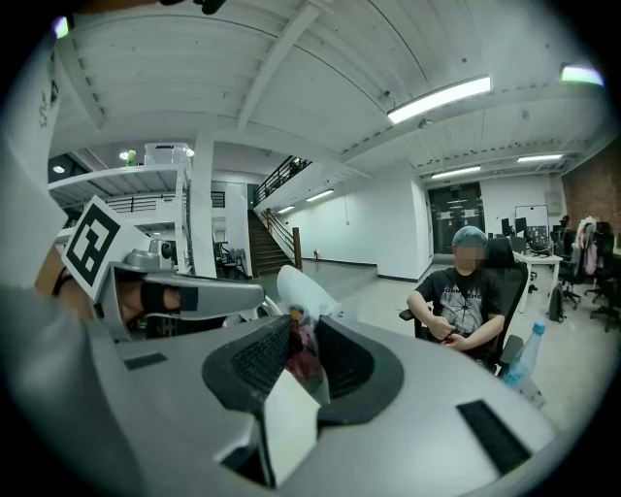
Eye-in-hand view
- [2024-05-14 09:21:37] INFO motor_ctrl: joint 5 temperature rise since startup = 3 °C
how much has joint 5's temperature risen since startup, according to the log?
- 3 °C
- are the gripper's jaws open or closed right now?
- they look partly open
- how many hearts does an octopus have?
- three hearts
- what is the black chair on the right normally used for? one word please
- sitting
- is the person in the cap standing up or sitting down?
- they're sitting down in a chair.
- For this image, determine the depth of the spot @ <301, 326>. Report lengths in feet.
- 0.3 feet
